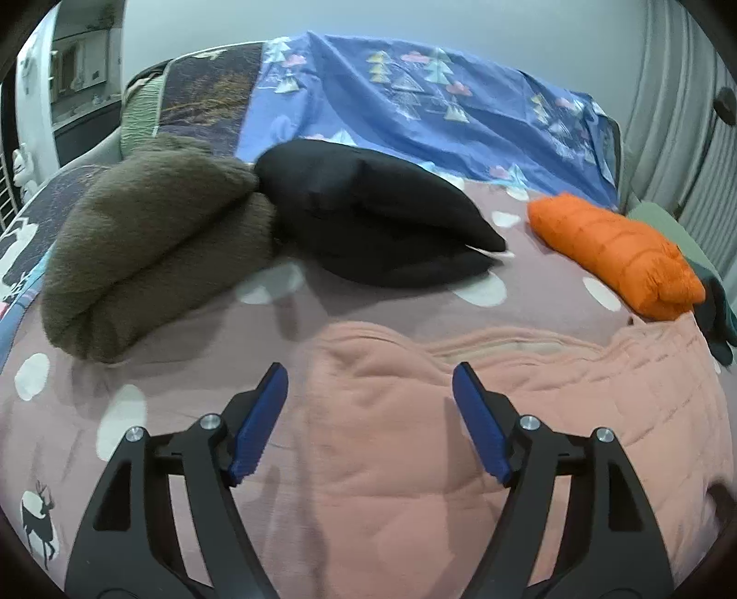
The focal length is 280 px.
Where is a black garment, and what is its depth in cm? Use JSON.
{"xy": [377, 219], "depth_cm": 22.3}
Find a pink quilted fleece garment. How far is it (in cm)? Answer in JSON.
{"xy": [408, 508], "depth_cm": 9.1}
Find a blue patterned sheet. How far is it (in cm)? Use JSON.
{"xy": [454, 113], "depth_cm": 77.9}
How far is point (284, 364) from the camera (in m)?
0.20
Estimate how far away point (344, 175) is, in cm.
19.1
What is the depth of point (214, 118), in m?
0.77
